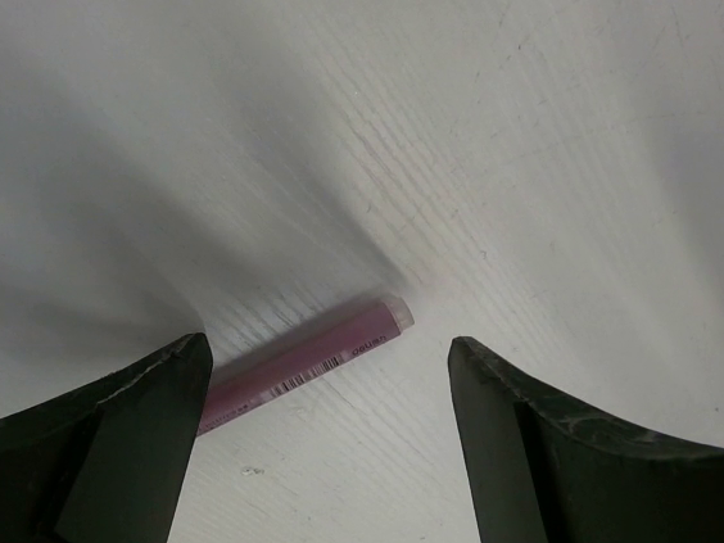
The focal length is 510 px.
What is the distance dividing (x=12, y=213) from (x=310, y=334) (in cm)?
8.4

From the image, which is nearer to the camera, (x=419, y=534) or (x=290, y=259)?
(x=290, y=259)

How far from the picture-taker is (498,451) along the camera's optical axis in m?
0.102

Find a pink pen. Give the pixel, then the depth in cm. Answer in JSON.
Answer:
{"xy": [317, 363], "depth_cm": 15.2}

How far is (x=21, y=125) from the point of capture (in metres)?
0.110

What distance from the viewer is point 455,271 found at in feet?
0.526

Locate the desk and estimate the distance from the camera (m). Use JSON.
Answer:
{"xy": [521, 170], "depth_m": 0.152}

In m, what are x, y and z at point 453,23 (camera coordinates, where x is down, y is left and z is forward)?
(-0.062, -0.023, 0.129)

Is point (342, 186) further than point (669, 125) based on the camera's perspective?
No

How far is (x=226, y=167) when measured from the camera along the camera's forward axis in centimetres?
12.7

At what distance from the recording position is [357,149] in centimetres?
13.5

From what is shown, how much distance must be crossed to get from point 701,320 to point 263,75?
0.193m

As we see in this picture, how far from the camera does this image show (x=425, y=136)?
0.139m

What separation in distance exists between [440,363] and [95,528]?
0.118 m

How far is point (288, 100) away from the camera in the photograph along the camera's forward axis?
125 millimetres

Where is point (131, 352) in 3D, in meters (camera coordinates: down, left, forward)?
(0.023, 0.065, 0.140)

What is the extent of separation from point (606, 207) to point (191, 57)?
13.3 cm

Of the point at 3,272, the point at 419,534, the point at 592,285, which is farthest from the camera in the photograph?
the point at 419,534

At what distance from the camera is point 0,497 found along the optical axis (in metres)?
0.060
